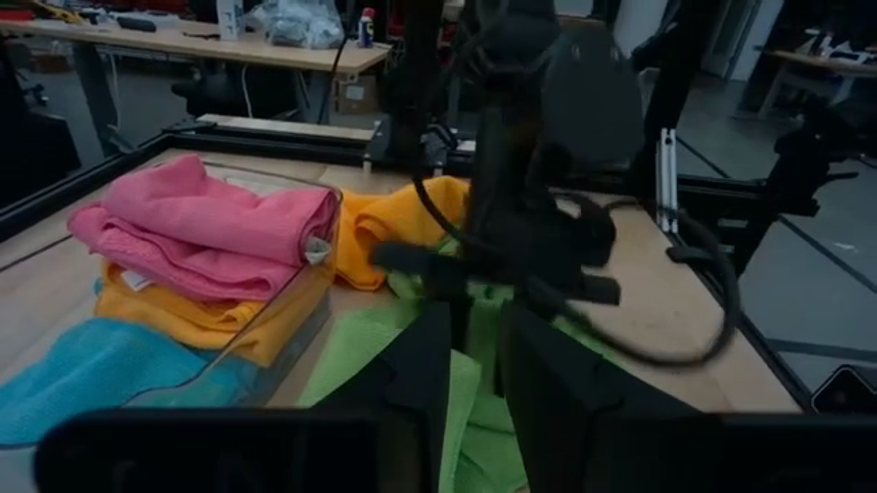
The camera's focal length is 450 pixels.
<question>Which direction, left or right, would a camera pan that heads away from the blue towel at (111,360)?</question>
<answer>right</answer>
<question>Would it be wrong to say the part of the blue towel at (111,360) is in the right half of the picture?</question>
<answer>yes</answer>
